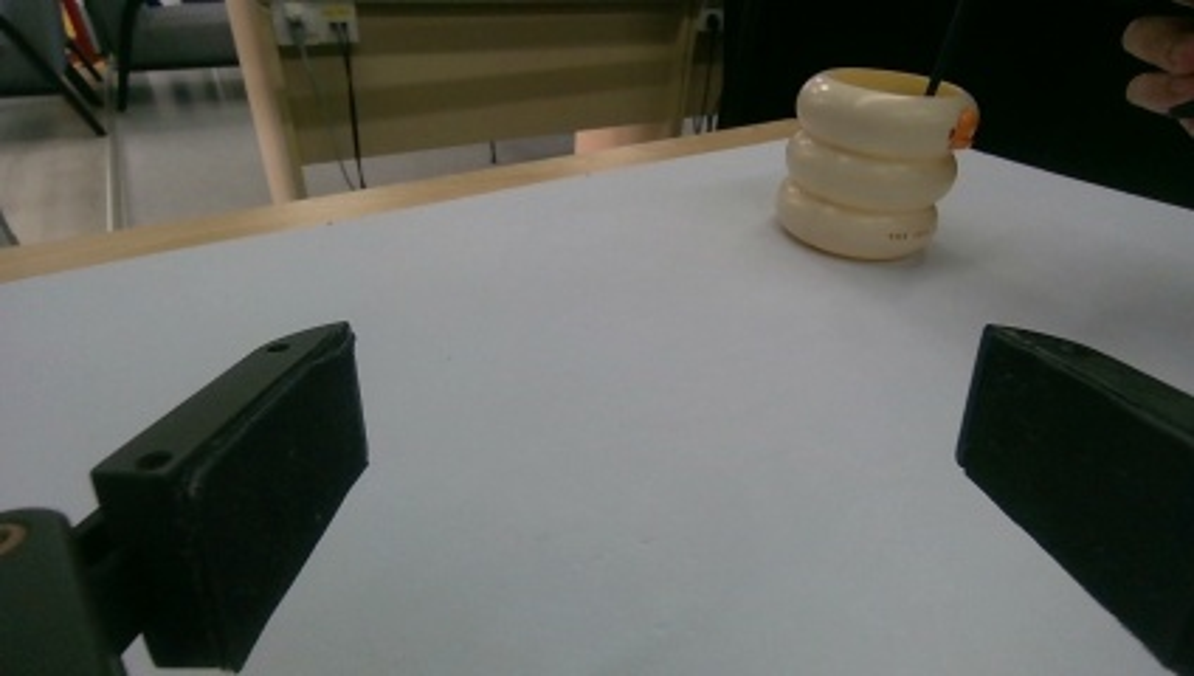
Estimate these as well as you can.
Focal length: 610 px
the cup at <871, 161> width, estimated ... 9.7 centimeters
